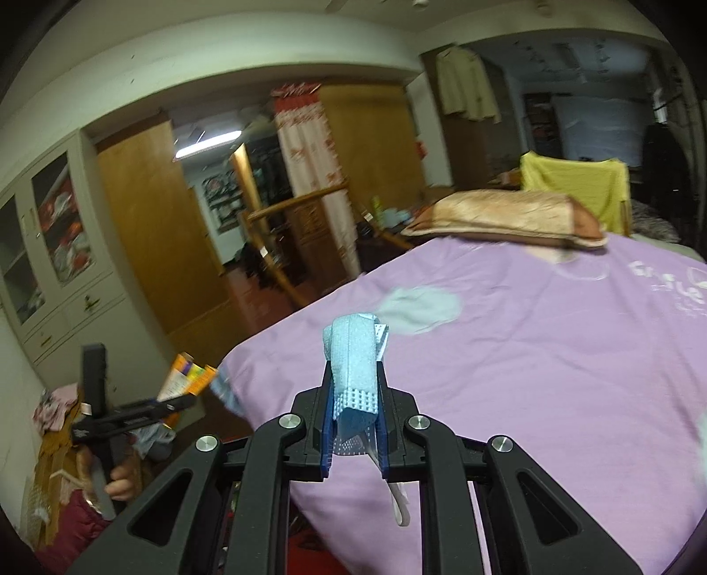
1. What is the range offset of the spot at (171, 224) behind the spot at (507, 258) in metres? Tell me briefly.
Around 0.80 m, I think.
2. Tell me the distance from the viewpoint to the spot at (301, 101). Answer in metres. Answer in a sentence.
The depth is 1.59 m.
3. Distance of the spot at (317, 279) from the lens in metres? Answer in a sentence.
It's about 1.24 m away.
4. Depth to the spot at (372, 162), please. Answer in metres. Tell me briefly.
Roughly 2.15 m.
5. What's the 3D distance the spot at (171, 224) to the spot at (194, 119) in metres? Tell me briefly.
approx 1.49 m
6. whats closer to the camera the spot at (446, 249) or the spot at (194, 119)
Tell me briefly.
Should be the spot at (446, 249).
